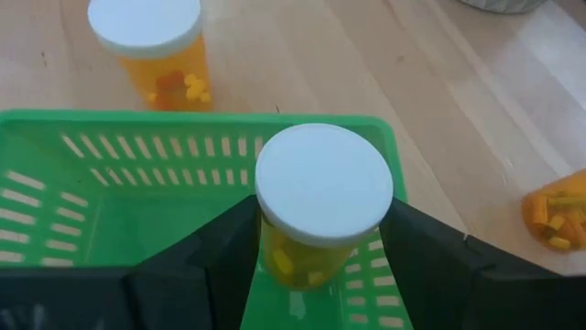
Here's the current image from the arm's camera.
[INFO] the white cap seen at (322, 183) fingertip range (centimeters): 2.5
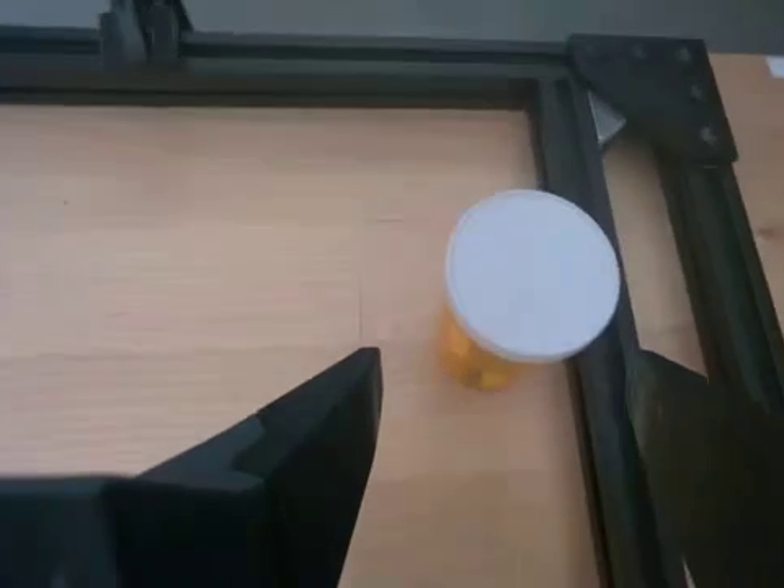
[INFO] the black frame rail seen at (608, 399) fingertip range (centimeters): 7.9
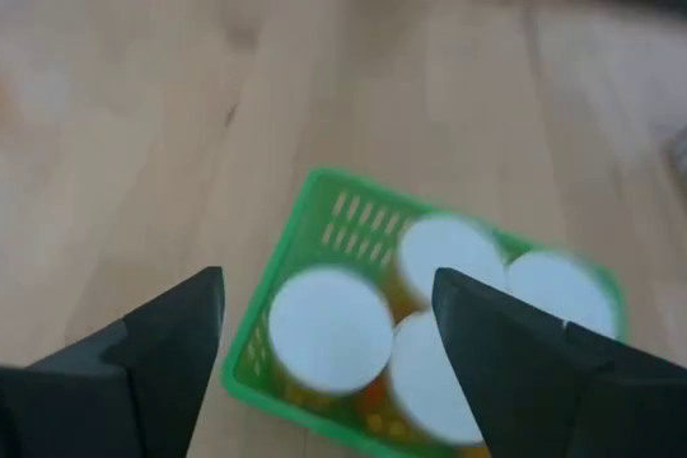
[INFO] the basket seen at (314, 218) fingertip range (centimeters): 9.7
